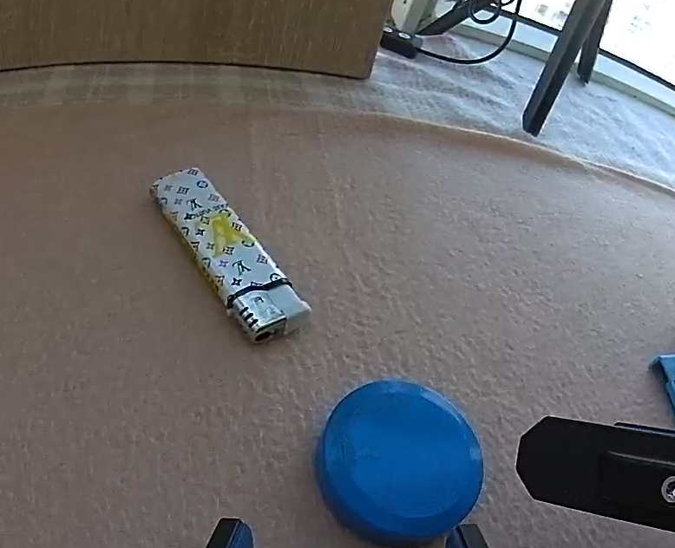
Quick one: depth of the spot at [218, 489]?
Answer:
~13.7 cm
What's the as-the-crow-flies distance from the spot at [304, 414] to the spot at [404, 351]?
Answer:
~4.5 cm
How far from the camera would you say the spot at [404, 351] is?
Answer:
~18.5 cm
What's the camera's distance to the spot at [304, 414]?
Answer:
~15.9 cm
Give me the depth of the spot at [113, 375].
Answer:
~15.2 cm
